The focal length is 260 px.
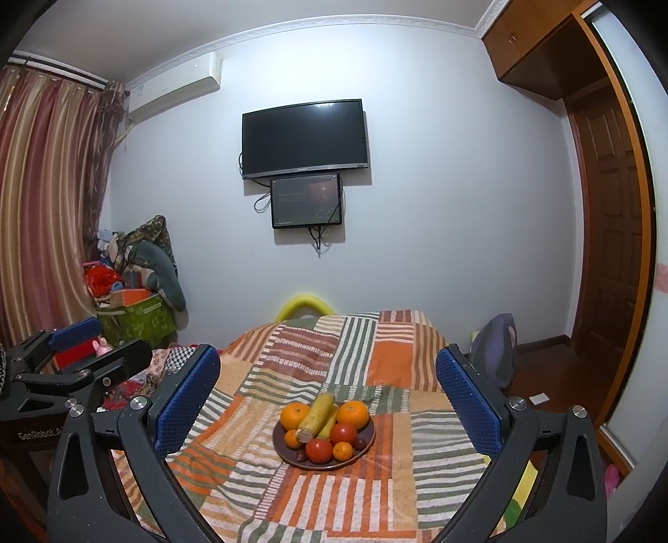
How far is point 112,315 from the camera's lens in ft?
3.898

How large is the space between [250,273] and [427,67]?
1.809 meters

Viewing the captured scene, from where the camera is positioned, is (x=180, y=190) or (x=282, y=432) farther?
(x=180, y=190)

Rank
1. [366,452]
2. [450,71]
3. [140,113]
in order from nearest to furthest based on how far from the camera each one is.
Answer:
[366,452] < [450,71] < [140,113]

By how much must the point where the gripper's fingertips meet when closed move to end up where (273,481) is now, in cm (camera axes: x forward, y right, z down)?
(18.0, -8.5, 28.9)

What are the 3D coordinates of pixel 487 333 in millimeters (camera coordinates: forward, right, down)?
(1319, 979, 342)

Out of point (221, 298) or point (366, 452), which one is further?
point (221, 298)

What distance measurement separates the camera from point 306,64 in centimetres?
126.4

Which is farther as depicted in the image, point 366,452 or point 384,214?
point 384,214

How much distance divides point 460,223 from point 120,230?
249.6 centimetres

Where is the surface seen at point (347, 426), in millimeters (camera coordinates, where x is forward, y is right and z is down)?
(397, 38, 262)

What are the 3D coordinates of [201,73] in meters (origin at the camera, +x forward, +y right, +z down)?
(1.188, -0.843, -1.374)

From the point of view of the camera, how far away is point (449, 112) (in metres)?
1.243

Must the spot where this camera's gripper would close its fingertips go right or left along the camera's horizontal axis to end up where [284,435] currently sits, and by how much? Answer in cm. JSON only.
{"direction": "left", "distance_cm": 8.4}

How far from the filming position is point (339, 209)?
1.362m

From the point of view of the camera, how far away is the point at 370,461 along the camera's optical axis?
34.4 cm

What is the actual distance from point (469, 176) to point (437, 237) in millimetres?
449

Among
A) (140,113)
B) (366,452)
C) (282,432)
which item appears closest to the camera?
(366,452)

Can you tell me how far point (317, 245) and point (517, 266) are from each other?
1337mm

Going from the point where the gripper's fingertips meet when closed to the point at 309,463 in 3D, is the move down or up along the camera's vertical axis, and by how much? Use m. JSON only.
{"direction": "down", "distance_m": 0.280}

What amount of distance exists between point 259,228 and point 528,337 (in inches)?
81.44

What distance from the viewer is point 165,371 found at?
88.6 centimetres

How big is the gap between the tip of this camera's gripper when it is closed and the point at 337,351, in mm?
612

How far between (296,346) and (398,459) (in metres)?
0.444

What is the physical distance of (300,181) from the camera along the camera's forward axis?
1.350 m

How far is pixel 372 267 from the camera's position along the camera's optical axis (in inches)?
58.37

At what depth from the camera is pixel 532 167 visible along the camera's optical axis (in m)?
1.233
